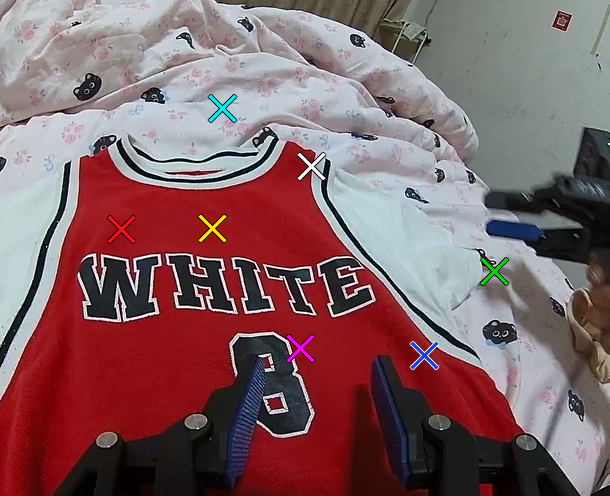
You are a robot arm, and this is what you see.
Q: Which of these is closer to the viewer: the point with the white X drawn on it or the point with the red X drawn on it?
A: the point with the red X drawn on it
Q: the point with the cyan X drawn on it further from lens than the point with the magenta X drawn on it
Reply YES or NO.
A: YES
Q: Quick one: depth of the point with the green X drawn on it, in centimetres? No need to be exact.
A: 29 centimetres
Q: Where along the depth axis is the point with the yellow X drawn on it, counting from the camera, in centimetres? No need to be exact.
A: 18 centimetres
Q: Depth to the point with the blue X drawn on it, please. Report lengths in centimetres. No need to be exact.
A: 15 centimetres
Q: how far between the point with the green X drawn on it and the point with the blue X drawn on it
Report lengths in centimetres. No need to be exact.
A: 20 centimetres
